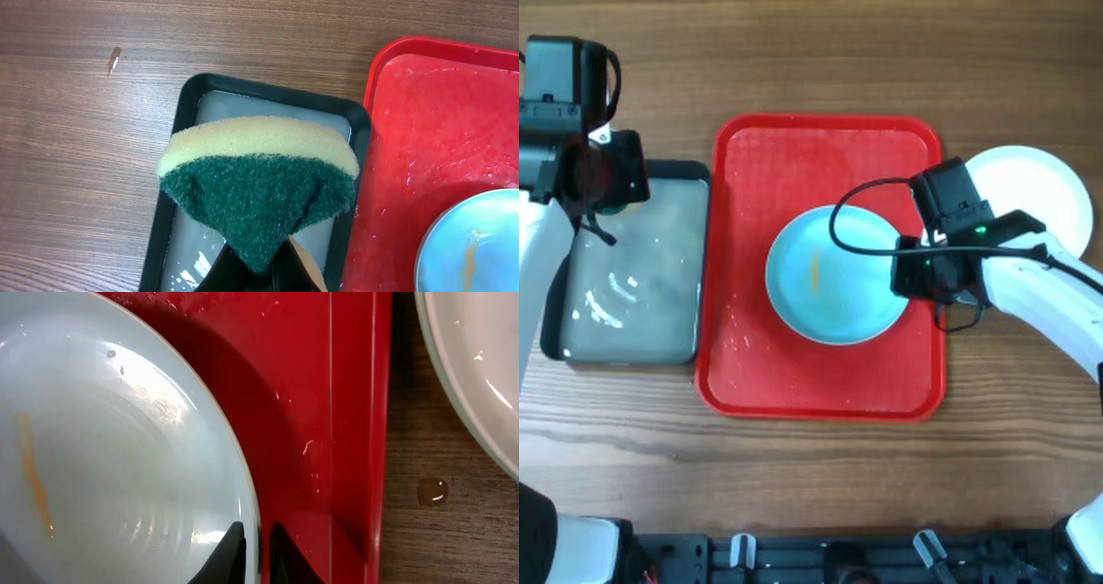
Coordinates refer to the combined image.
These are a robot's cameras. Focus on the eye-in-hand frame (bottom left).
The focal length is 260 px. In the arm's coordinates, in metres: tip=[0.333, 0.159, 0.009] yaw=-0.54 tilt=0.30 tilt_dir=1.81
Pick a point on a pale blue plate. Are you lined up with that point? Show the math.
Pale blue plate: at (121, 454)
Where the gripper would land: (265, 511)
Error right in the image: about -0.063 m
Error up in the image: about 0.022 m
Image right, in the arm's axes = (cos(yaw), sin(yaw)) = (cos(-0.54), sin(-0.54)) = (0.858, -0.514)
Image up, in the arm's axes = (-sin(yaw), cos(yaw)) = (0.514, 0.858)
Move = error right * image right + error up * image up = -0.063 * (0.858, -0.514) + 0.022 * (0.514, 0.858) = (-0.043, 0.051) m
Target = tip + move = (0.333, 0.159) + (-0.043, 0.051) = (0.290, 0.210) m
Distance to move = sqrt((-0.043)^2 + 0.051^2) = 0.067 m
Lined up (within 0.02 m)? 0.067 >= 0.02, so no
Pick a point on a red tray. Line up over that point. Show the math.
Red tray: at (325, 414)
Where the gripper would land: (265, 511)
Error right in the image: about 0.021 m
Error up in the image: about 0.042 m
Image right, in the arm's axes = (cos(yaw), sin(yaw)) = (cos(-0.54), sin(-0.54)) = (0.858, -0.514)
Image up, in the arm's axes = (-sin(yaw), cos(yaw)) = (0.514, 0.858)
Move = error right * image right + error up * image up = 0.021 * (0.858, -0.514) + 0.042 * (0.514, 0.858) = (0.040, 0.025) m
Target = tip + move = (0.333, 0.159) + (0.040, 0.025) = (0.373, 0.184) m
Distance to move = sqrt(0.040^2 + 0.025^2) = 0.047 m
Lined up before moving (within 0.02 m)? 0.047 >= 0.02, so no
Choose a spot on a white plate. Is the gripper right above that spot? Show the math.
White plate: at (478, 373)
Where the gripper would land: (265, 511)
Error right in the image: about 0.065 m
Error up in the image: about 0.057 m
Image right, in the arm's axes = (cos(yaw), sin(yaw)) = (cos(-0.54), sin(-0.54)) = (0.858, -0.514)
Image up, in the arm's axes = (-sin(yaw), cos(yaw)) = (0.514, 0.858)
Move = error right * image right + error up * image up = 0.065 * (0.858, -0.514) + 0.057 * (0.514, 0.858) = (0.085, 0.015) m
Target = tip + move = (0.333, 0.159) + (0.085, 0.015) = (0.418, 0.174) m
Distance to move = sqrt(0.085^2 + 0.015^2) = 0.086 m
Lined up (within 0.02 m)? 0.086 >= 0.02, so no
